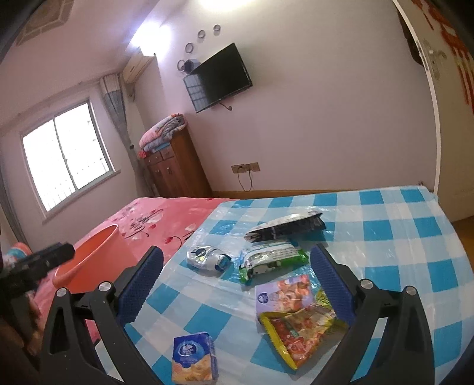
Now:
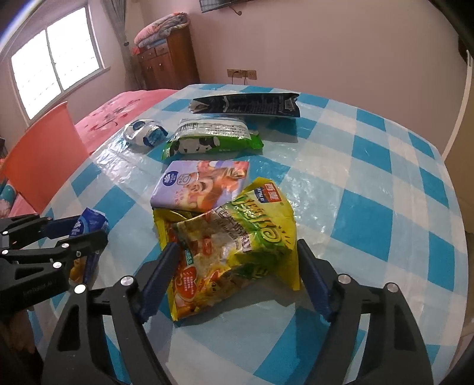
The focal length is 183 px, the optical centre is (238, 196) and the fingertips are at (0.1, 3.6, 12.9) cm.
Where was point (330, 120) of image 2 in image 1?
[343, 215]
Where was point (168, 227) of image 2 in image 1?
[273, 321]
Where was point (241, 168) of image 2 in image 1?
[305, 280]
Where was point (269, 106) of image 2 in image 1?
[304, 226]
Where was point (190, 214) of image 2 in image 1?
[287, 315]
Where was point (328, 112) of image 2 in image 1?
[340, 208]
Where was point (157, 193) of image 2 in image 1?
[259, 309]
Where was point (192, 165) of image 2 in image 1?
[274, 286]
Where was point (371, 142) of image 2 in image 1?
[375, 221]
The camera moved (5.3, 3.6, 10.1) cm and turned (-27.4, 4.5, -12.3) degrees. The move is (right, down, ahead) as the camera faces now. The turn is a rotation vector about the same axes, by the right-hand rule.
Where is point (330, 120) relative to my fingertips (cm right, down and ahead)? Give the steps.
Match in image 1: (343, 215)
Lens distortion: too large to triangulate
Depth ≈ 23.0 cm
Right of the camera ≈ 13.7 cm
Down from the camera ≈ -11.3 cm
From the fingertips = (right, down, depth) - fingertips = (13.7, -11.3, 23.0) - (0.1, 3.6, 12.9) = (13.6, -14.9, 10.1) cm
Is that point where the fingertips would close? no
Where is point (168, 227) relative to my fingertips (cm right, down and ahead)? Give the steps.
Match in image 1: (273, 321)
Lens distortion: too large to triangulate
Depth ≈ 12.2 cm
Right of the camera ≈ -5.0 cm
Down from the camera ≈ 2.2 cm
From the fingertips = (right, down, depth) - fingertips = (-5.0, 2.2, 12.2) - (0.1, 3.6, 12.9) = (-5.1, -1.4, -0.7) cm
Is that point where the fingertips would close? no
